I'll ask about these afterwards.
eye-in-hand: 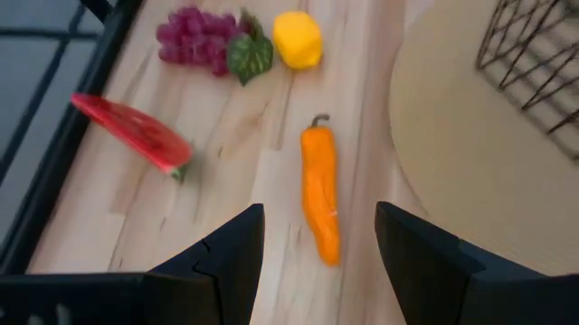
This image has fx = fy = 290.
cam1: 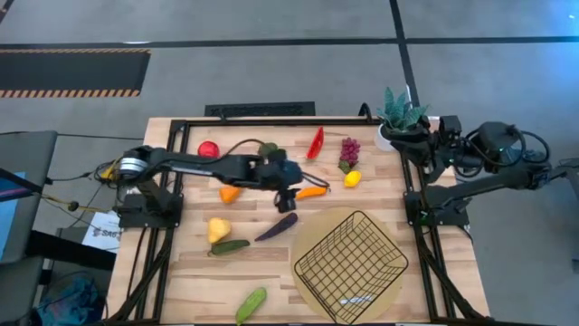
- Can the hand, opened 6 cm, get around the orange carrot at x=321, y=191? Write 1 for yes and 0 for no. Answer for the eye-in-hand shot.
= 1
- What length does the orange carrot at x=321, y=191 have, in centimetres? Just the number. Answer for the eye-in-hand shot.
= 12.1
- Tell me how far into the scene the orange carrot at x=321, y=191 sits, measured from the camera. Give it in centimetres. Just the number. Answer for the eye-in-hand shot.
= 25.6
